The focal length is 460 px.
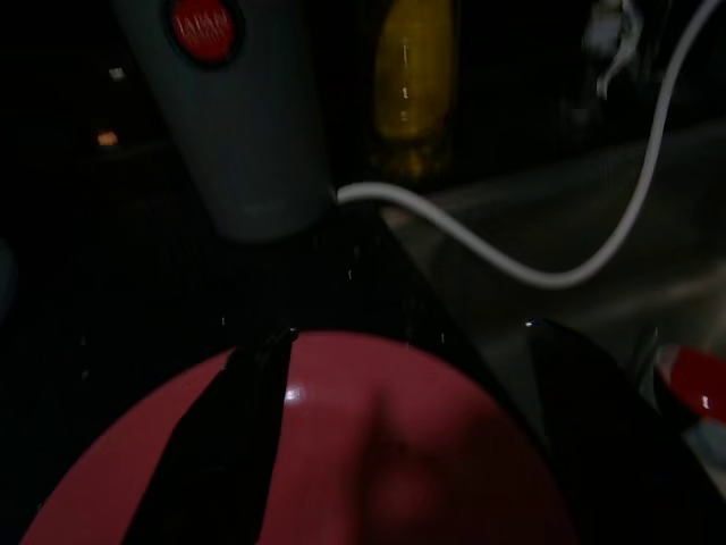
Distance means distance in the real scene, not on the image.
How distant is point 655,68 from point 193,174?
1.391 feet

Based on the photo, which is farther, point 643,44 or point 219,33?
point 643,44

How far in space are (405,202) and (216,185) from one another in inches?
6.04

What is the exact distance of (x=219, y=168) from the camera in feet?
1.05

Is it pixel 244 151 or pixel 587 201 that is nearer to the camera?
pixel 244 151

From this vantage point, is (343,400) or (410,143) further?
(410,143)

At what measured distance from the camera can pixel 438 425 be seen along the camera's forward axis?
20.8 cm

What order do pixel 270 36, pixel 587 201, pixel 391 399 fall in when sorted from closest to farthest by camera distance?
pixel 391 399 → pixel 270 36 → pixel 587 201

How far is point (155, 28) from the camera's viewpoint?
260 mm

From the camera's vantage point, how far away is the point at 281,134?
0.31 meters

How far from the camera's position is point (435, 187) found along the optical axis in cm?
42.2

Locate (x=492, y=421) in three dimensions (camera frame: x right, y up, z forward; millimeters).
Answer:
(53, -64, 195)

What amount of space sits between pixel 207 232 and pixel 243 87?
142mm

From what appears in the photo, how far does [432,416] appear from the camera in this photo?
0.21 meters

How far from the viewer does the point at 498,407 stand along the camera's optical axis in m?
0.20

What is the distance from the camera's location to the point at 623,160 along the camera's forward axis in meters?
0.45

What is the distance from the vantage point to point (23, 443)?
24.1 cm

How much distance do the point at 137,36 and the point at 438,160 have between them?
26.0 centimetres

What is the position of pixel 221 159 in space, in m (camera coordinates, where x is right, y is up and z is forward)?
(-0.100, 0.076, 0.314)

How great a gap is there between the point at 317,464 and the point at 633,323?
1.539ft

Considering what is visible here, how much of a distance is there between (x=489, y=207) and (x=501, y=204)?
1.3 centimetres

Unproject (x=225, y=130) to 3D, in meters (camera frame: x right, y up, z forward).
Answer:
(-0.093, 0.092, 0.298)

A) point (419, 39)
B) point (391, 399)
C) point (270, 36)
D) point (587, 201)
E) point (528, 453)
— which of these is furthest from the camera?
point (587, 201)
